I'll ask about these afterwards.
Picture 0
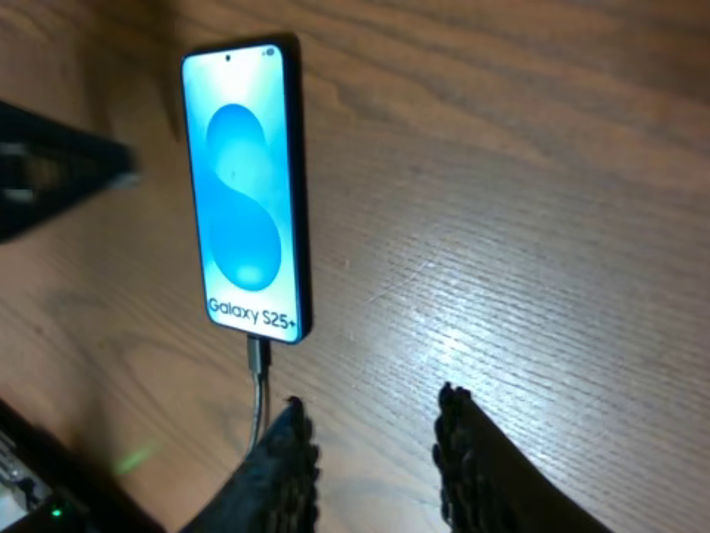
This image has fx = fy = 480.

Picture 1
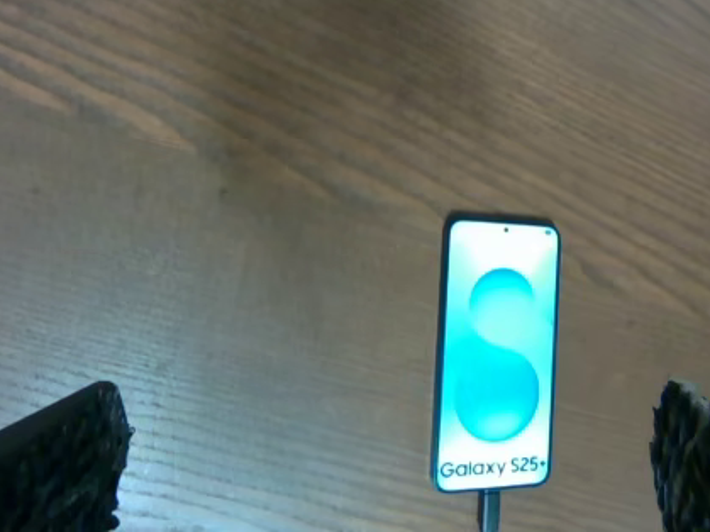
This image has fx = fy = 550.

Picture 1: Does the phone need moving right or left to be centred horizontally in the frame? Left.
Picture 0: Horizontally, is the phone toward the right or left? Left.
